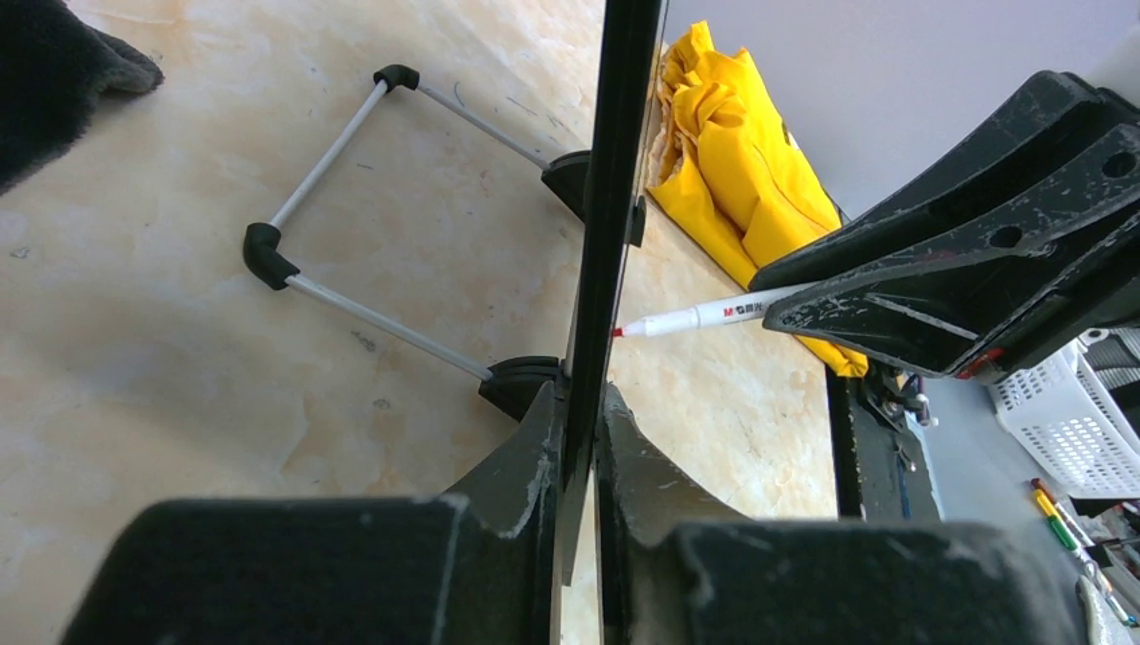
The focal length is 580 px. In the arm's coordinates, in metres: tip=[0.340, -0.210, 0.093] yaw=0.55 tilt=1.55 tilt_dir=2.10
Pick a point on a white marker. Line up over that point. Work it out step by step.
White marker: pixel (734, 309)
Where the gripper would land: (437, 502)
Gap right in the image ≈ 0.071 m
Gap up in the image ≈ 0.062 m
Image right, in the arm's axes = (cos(yaw), sin(yaw)) = (cos(0.55), sin(0.55)) = (0.853, 0.523)
Image up, in the arm's axes = (-sin(yaw), cos(yaw)) = (-0.523, 0.853)
Move = gap right × image right + gap up × image up = 0.071 × (0.853, 0.523) + 0.062 × (-0.523, 0.853) = (0.028, 0.090) m
Goal = tip + move = (0.340, -0.210) + (0.028, 0.090) = (0.368, -0.120) m
Length of the move = √(0.028² + 0.090²) = 0.094 m
Lined up before the move (within 0.02 m)? 0.094 ≥ 0.02, so no
